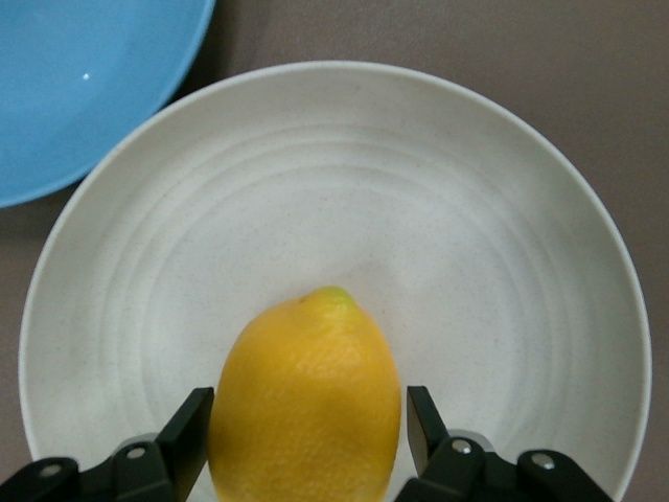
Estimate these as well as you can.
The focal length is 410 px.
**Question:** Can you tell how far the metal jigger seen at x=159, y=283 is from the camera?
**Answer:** No metal jigger in view, so I can't say.

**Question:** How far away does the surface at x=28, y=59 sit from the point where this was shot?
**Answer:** 157 mm.

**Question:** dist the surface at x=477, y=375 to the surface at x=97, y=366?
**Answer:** 152 mm.

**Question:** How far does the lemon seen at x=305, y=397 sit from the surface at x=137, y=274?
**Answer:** 85 mm.

